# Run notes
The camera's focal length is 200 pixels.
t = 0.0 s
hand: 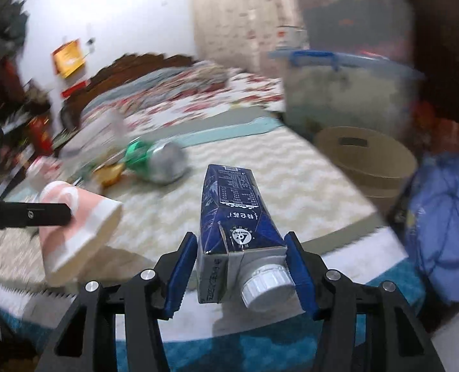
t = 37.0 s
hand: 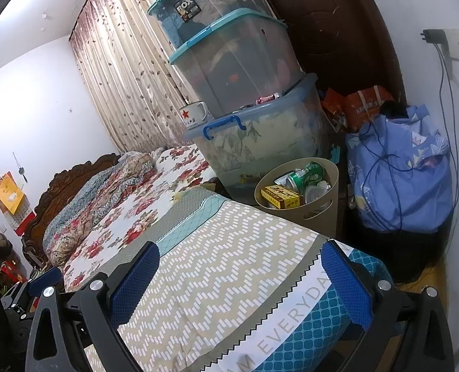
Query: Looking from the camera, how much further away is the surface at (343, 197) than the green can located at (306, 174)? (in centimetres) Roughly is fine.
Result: 17
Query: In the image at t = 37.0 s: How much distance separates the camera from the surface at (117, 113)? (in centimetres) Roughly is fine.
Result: 197
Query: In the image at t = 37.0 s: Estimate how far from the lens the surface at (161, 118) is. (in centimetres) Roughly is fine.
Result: 171
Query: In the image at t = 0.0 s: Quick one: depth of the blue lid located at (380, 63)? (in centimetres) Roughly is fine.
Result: 29
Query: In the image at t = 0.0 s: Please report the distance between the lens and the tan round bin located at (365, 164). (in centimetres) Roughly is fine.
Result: 41
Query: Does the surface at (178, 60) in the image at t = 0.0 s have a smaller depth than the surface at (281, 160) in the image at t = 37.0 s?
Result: no
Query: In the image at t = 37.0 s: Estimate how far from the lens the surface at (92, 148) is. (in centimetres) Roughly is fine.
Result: 216
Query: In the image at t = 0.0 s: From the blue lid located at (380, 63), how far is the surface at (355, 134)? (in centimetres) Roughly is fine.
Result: 20
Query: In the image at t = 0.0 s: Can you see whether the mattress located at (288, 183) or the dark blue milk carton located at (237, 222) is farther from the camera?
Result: mattress
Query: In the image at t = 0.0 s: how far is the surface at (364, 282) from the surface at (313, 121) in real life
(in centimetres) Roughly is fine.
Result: 57
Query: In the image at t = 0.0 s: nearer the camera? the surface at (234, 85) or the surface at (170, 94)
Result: surface at (234, 85)
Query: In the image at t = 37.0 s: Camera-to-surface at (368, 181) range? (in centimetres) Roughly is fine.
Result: 54
